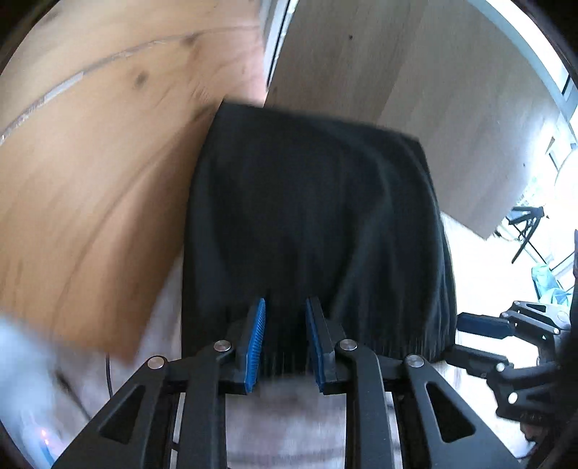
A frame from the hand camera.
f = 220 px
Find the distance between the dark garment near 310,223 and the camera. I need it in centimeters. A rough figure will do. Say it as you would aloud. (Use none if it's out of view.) Fourteen centimetres.
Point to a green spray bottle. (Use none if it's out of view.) none
